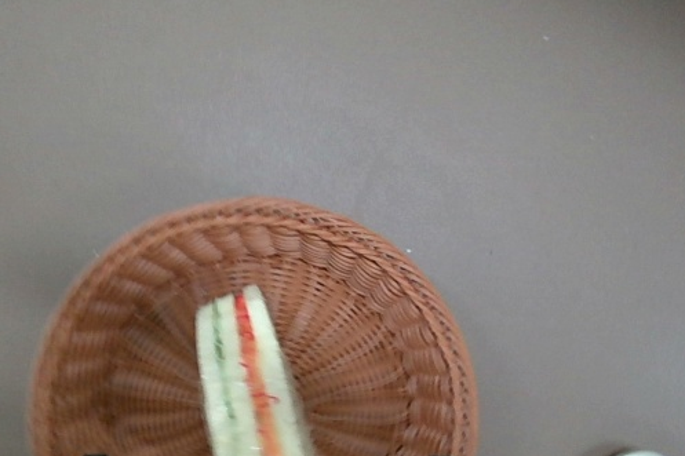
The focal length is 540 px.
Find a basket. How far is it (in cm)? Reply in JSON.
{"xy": [368, 334], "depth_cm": 38.6}
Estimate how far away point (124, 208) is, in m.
0.39
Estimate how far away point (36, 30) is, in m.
0.37
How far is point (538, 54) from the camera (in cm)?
38.4
